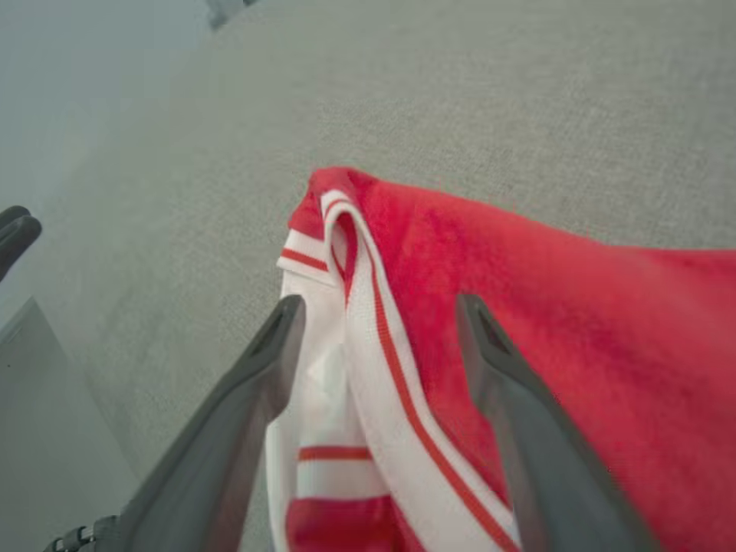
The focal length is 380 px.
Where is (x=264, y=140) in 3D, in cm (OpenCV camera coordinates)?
(-7.8, -10.2, 28.4)

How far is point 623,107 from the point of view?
176 millimetres

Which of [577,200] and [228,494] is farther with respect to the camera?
[577,200]

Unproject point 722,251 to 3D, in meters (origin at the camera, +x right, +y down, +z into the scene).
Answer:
(0.126, -0.009, 0.130)

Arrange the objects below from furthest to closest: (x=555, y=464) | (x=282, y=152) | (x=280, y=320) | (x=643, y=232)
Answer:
(x=282, y=152) → (x=643, y=232) → (x=280, y=320) → (x=555, y=464)

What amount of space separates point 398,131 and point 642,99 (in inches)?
4.89

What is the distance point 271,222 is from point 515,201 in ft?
0.459

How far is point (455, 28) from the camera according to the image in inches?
10.31

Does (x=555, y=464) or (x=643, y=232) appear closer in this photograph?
(x=555, y=464)

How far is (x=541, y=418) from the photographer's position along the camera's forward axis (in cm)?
6.8

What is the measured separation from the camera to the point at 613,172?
0.162 meters

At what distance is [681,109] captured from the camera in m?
0.165

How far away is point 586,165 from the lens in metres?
0.170

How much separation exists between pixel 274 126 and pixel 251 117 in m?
0.035

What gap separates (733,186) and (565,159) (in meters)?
0.063

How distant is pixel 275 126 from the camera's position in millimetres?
288

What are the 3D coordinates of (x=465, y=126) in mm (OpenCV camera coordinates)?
(55, -84, 210)

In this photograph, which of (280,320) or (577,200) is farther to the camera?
(577,200)

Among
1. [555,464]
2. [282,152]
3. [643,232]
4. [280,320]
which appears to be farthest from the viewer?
[282,152]

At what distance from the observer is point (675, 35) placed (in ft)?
0.614

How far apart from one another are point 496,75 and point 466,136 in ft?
0.165

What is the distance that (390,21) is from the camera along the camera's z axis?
0.300 meters

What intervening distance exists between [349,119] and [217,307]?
14.9 cm
